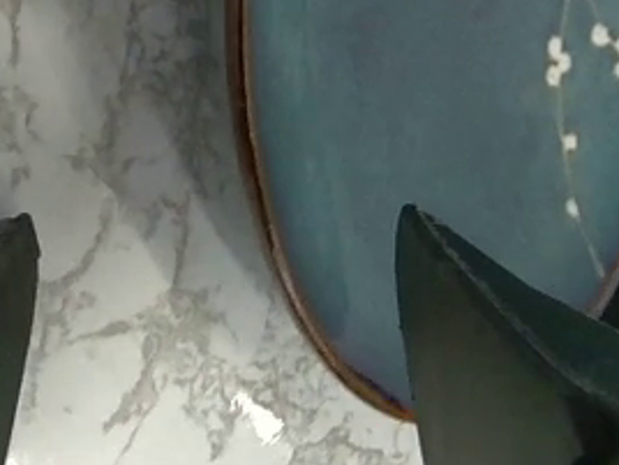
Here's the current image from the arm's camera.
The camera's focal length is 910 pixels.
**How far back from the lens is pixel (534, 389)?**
Approximately 8.6 cm.

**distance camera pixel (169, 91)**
Around 16.9 cm.

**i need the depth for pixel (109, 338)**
The depth is 17.1 cm.

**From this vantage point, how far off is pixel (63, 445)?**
16.8 cm.

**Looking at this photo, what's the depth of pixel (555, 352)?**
Around 9.3 cm.

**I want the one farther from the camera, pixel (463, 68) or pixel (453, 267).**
Farther: pixel (463, 68)

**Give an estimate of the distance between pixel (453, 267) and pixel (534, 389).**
That's roughly 3.5 cm.

